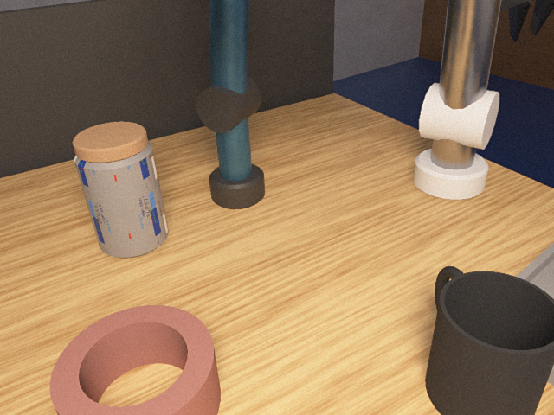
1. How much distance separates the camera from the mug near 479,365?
~30.9 centimetres.
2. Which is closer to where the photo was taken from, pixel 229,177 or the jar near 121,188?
The jar near 121,188.
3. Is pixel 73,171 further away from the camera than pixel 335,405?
Yep.
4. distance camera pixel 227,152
~57.8 centimetres.
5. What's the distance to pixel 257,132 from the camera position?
~80.8 centimetres.
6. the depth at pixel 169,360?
~40.1 centimetres.
